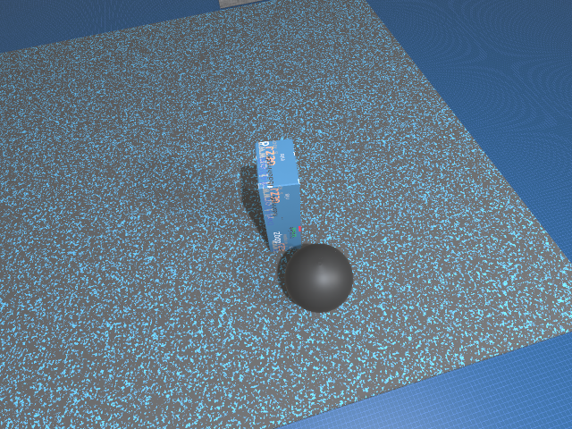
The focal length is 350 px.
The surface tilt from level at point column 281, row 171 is 0°.
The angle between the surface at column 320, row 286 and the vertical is 54°.
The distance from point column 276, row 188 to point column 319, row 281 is 7.7 cm.
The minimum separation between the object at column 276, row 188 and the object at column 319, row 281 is 1.5 cm.
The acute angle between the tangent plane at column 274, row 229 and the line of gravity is 0°.
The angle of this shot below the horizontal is 58°.
